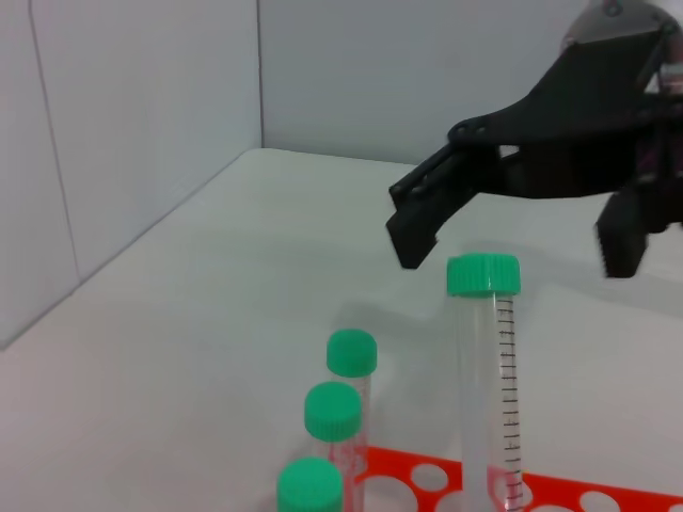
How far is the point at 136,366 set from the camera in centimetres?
43.5

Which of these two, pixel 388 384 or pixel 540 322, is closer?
pixel 388 384

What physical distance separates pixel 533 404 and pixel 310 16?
515 mm

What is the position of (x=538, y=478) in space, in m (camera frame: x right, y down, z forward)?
(0.091, 0.098, 0.291)

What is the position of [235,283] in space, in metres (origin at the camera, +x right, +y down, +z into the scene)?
(-0.081, 0.020, 0.531)

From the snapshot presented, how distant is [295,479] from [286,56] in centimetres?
64.7

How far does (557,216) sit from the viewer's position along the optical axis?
0.672 meters

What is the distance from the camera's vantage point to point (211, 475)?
0.357 metres

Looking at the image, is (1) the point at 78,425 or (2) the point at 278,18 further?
(2) the point at 278,18

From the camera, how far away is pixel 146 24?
53.7 centimetres

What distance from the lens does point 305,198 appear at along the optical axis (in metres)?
0.686

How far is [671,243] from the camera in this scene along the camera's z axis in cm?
62.8

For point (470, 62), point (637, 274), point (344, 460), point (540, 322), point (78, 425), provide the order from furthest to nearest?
point (470, 62), point (637, 274), point (540, 322), point (78, 425), point (344, 460)

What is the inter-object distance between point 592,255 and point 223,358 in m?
0.355

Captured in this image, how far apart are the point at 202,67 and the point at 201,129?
0.202 ft

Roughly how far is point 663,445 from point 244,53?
0.568 metres

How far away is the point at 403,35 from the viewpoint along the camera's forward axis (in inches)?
28.62

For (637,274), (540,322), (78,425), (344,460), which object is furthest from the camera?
(637,274)

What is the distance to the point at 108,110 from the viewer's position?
50.9 centimetres

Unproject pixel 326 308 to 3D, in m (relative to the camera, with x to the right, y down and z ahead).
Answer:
(-0.006, 0.039, 0.505)

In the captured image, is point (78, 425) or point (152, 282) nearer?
point (78, 425)

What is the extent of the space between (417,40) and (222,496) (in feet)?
1.808

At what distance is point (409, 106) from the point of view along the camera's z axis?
2.507ft
